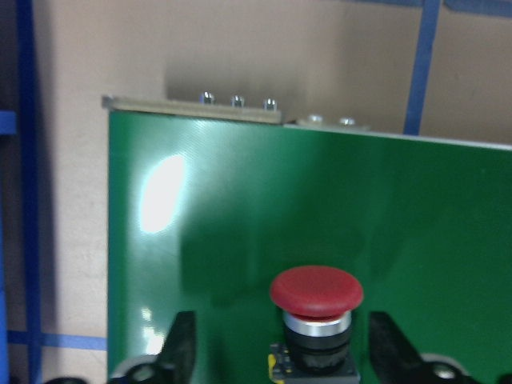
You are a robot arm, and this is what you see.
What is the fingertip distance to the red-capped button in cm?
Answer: Roughly 1.8 cm.
